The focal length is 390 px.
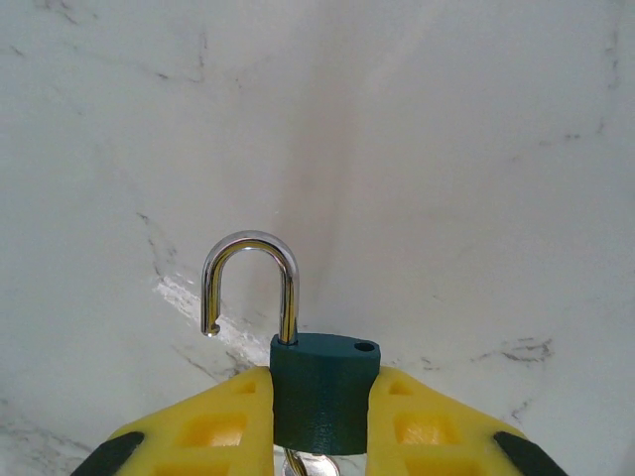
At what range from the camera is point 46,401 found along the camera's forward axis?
5.00 inches

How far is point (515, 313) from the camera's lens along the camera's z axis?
10.8cm

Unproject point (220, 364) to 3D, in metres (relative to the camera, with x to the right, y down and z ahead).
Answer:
(-0.029, 0.038, 0.119)

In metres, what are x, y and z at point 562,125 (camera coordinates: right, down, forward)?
(0.061, -0.029, 0.096)

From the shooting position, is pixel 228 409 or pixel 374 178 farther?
pixel 374 178

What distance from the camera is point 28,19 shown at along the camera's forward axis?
0.10 metres

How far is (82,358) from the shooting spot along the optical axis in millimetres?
122

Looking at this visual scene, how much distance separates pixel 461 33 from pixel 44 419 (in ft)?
0.56

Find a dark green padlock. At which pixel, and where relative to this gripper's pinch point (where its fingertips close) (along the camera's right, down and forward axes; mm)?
[322, 407], offset (1, 0, -8)

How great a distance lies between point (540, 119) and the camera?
96 millimetres

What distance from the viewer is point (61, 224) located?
0.11 metres

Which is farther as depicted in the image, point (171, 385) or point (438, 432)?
point (171, 385)

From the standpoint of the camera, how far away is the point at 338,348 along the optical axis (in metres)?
0.09

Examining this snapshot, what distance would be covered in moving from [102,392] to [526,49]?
15.5 centimetres

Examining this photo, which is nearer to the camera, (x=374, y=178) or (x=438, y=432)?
(x=438, y=432)

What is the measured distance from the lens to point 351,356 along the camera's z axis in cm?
8.5
